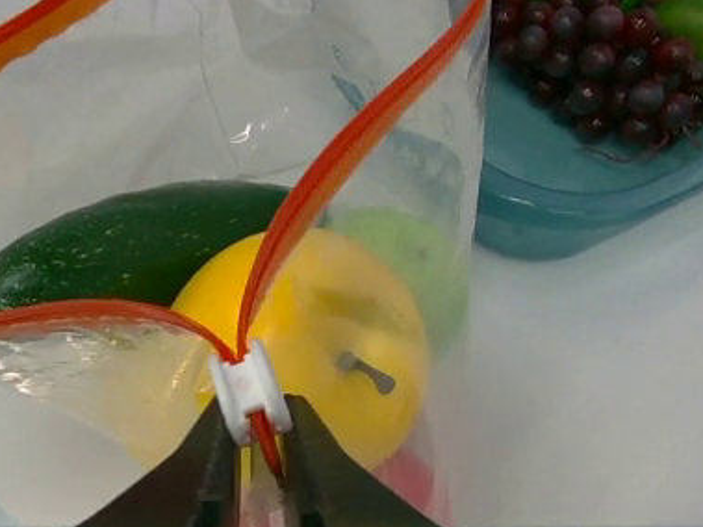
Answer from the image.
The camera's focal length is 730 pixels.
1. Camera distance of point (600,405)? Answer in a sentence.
The camera's distance to point (600,405) comes out to 38.6cm.
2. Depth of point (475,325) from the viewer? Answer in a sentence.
The image puts point (475,325) at a depth of 40.7cm.
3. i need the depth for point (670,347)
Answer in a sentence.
In camera coordinates, point (670,347) has a depth of 40.9cm.
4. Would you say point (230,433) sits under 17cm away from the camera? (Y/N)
Y.
